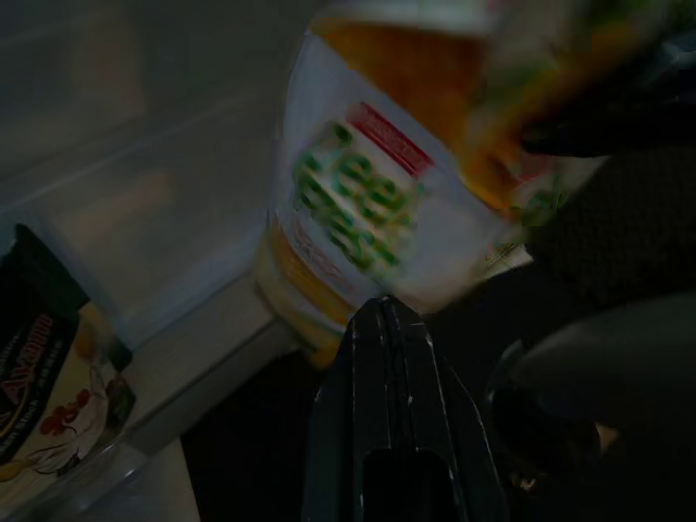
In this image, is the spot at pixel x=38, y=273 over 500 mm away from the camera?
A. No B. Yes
A.
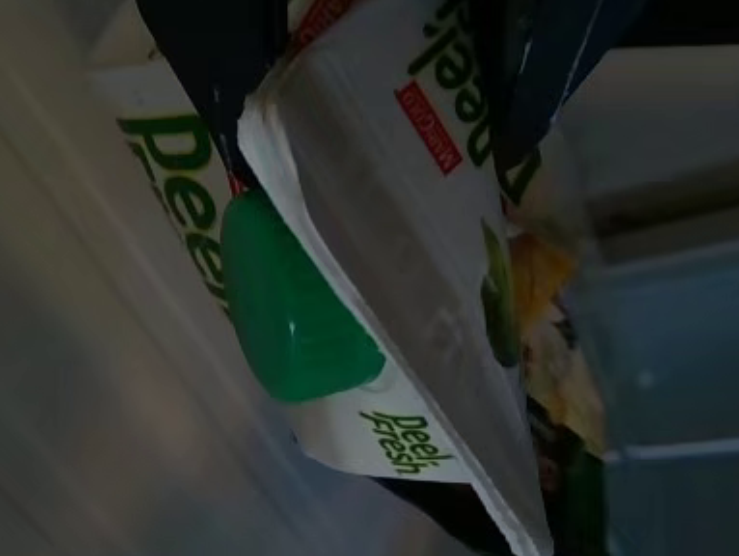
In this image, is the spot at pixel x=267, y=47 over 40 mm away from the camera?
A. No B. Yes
B.
